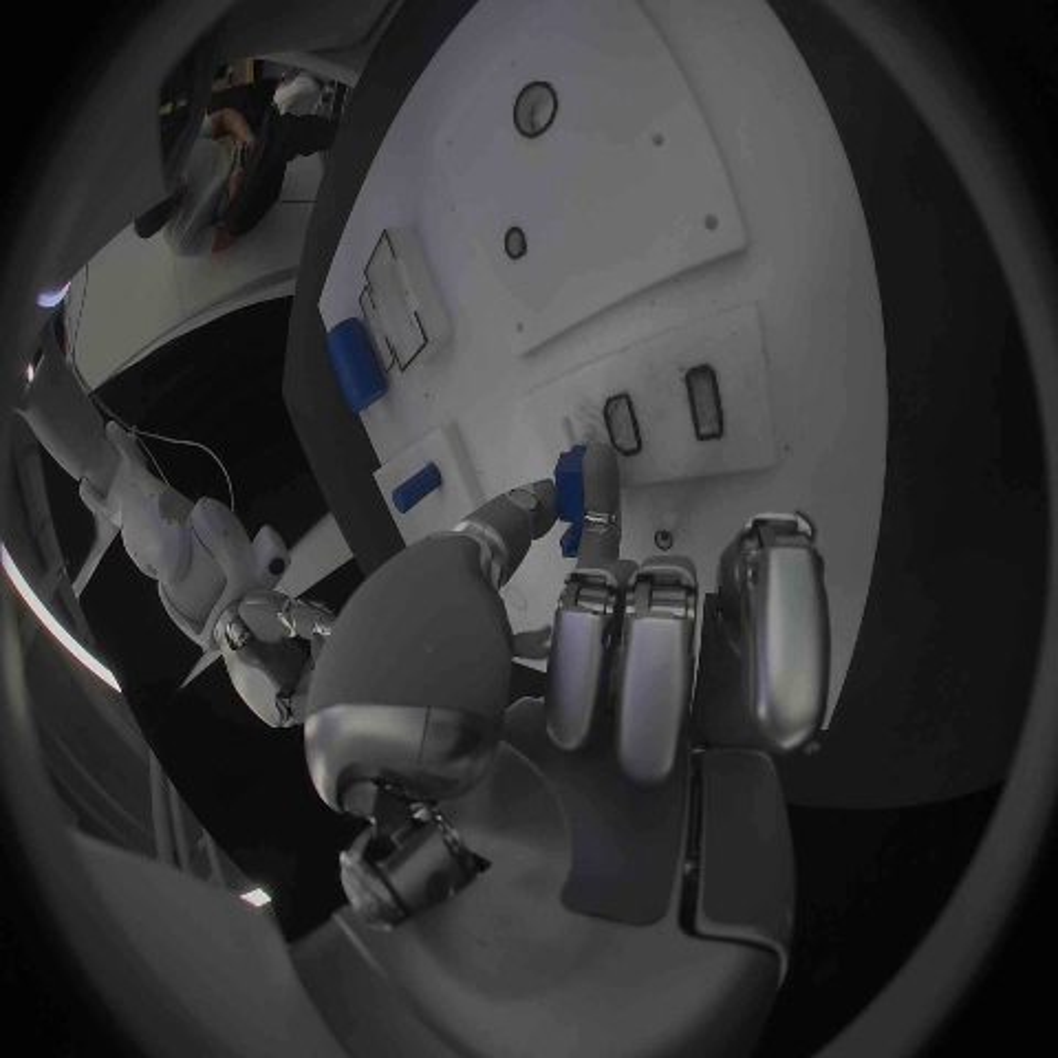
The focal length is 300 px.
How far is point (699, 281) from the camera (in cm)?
8.4
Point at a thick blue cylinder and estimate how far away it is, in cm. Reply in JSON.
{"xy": [351, 351], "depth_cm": 19.2}
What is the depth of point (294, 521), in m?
1.12
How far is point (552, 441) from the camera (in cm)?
14.8
